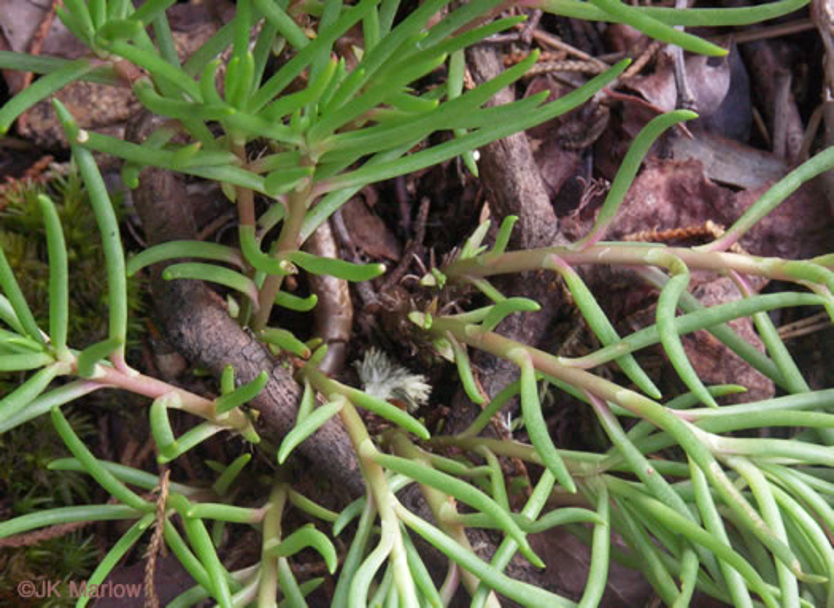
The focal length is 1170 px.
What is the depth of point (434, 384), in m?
0.335
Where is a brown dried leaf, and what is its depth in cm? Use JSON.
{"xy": [370, 232], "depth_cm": 34.5}
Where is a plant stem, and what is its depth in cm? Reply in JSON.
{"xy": [283, 248], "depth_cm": 27.6}
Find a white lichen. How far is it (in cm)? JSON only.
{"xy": [391, 380], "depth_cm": 31.8}
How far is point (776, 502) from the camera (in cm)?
27.2
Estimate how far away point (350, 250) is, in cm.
33.3
